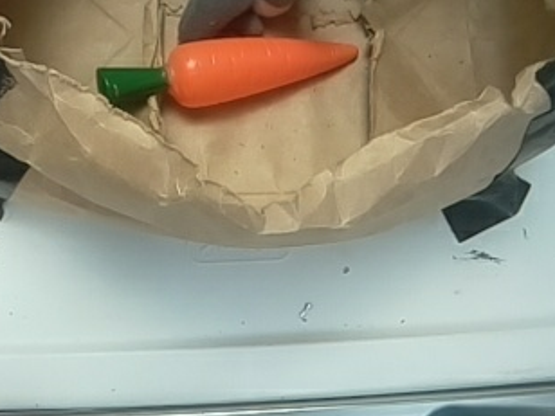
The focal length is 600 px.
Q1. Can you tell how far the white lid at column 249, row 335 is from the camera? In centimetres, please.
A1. 28.0

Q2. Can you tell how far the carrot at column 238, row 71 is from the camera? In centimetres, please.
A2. 27.2

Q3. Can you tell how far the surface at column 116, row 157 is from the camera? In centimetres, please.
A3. 16.8

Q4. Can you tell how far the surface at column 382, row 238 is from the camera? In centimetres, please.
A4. 29.7

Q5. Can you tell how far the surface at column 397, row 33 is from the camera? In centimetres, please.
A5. 30.8

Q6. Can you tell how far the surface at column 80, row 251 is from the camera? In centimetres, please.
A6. 27.1

